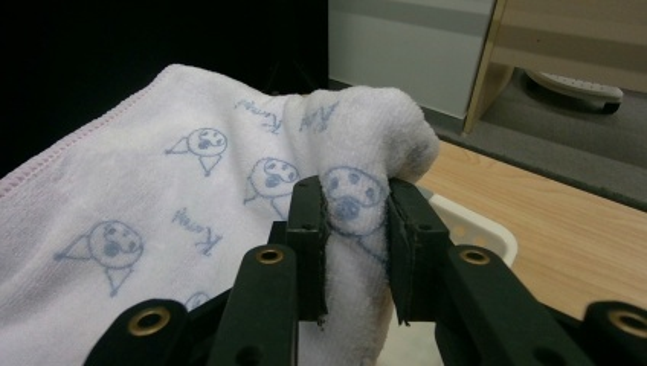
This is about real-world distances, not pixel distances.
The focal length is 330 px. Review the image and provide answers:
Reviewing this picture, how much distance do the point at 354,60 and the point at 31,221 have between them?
1467 millimetres

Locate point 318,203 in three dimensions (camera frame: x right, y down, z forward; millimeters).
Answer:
(-1, 5, 87)

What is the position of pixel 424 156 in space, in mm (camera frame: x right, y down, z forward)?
(35, -9, 114)

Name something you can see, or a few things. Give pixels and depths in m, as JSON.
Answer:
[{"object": "towel", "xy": [354, 199], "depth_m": 0.091}]

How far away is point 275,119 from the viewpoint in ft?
0.481

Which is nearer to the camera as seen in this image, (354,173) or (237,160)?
(354,173)

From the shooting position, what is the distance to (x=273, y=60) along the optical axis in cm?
127.6

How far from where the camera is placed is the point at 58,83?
0.757 m

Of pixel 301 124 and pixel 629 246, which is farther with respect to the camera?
pixel 629 246

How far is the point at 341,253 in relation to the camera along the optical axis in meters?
0.089

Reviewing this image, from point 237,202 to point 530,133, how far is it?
5.093 feet

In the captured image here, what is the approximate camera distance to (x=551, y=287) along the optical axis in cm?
27.7

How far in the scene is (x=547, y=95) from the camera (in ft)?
5.182

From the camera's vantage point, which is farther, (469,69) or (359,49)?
(359,49)

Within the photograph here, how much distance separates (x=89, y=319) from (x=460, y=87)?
1.413 metres

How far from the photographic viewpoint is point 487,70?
1.243m

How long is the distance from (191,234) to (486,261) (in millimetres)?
92

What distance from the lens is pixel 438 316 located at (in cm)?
7.7
